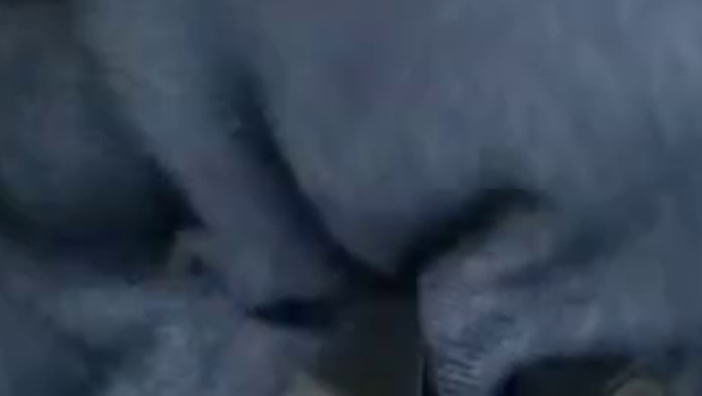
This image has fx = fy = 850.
Point (x=512, y=137) is how far from the camera? In inches, please. 3.6 inches.
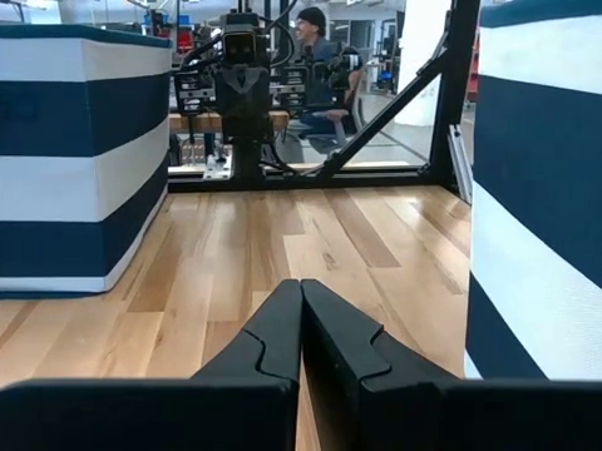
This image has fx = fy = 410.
Point (x=489, y=213) is how far from the camera? In inches, please. 9.7 inches.
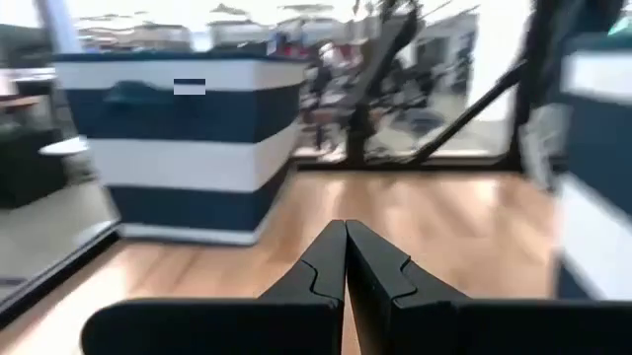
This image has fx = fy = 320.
Point (x=418, y=213) is how far from the camera? In inches, please. 21.5 inches.
